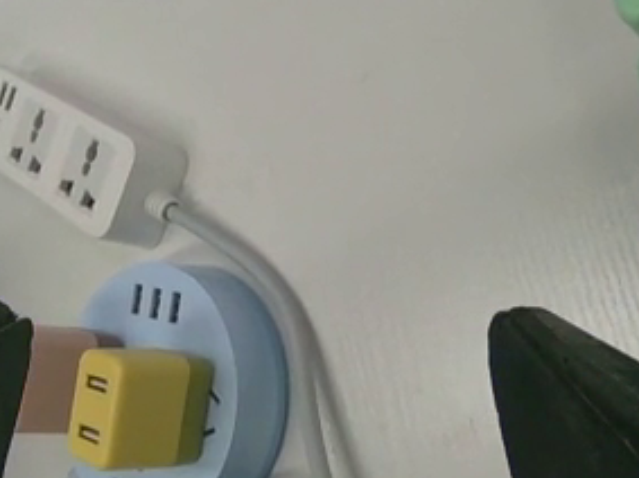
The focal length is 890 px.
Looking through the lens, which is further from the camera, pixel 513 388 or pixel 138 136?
pixel 138 136

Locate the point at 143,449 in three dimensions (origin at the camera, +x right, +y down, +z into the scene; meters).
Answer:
(-0.062, 0.074, 0.309)

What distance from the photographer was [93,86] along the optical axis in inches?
17.78

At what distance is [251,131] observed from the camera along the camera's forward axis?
1.239 ft

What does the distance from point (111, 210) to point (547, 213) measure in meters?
0.188

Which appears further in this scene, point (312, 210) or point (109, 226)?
point (109, 226)

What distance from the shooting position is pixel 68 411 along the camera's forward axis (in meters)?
0.347

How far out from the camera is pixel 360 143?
34.1cm

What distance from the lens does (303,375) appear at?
0.334m

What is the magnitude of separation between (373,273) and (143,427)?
0.099 m

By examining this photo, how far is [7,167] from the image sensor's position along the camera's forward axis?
0.438 metres

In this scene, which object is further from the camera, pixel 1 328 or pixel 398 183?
pixel 398 183

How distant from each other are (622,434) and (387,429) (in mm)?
223

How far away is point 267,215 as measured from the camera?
1.200 feet

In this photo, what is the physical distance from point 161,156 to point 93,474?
0.457ft

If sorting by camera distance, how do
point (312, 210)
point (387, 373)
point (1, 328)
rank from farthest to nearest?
point (312, 210) > point (387, 373) > point (1, 328)

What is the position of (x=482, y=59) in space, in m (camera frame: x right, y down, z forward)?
(0.057, -0.063, 0.313)

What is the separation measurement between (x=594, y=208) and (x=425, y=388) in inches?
3.30

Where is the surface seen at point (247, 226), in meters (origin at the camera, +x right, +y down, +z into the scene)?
(-0.031, -0.005, 0.372)

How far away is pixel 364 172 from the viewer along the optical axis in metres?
0.338

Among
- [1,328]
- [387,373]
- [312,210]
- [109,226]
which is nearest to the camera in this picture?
[1,328]

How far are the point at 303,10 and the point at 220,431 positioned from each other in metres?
0.174

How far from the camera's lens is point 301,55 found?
0.366 m
